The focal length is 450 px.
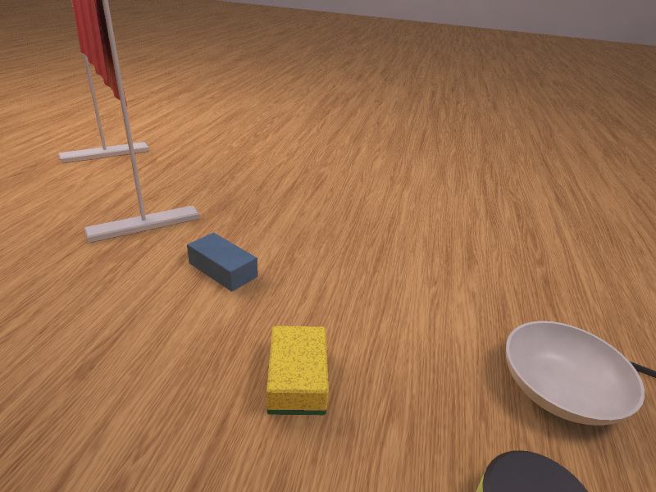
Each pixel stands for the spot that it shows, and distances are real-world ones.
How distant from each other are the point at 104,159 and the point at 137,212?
0.780 ft

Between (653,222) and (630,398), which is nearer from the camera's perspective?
(630,398)

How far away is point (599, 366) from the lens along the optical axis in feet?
1.596

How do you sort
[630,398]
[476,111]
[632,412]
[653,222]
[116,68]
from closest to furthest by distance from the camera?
[632,412] < [630,398] < [116,68] < [653,222] < [476,111]

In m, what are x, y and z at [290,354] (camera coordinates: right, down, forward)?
(-0.037, 0.107, 0.445)

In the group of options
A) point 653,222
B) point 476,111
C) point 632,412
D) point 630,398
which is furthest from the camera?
point 476,111

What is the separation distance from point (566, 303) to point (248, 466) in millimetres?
452

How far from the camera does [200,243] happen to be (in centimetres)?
60.1

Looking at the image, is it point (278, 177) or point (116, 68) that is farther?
point (278, 177)

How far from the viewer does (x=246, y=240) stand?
2.210 feet

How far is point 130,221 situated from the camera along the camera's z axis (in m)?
0.673

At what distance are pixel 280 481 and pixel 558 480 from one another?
22.0 centimetres

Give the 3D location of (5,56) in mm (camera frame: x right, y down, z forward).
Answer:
(-1076, -630, 1513)

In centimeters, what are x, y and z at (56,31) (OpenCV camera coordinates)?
(-116.5, -92.2, 195.0)

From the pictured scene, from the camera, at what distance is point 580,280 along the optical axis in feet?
2.122

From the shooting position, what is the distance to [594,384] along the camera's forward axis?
0.477m

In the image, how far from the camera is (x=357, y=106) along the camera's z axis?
130.7cm

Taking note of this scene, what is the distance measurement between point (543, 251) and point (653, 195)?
398 millimetres

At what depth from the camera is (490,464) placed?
0.364 m

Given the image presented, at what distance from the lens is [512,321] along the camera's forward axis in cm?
56.2

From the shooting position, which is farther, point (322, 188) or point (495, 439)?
point (322, 188)

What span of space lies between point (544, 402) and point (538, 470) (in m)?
0.077

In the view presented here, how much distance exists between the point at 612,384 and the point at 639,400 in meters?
0.044
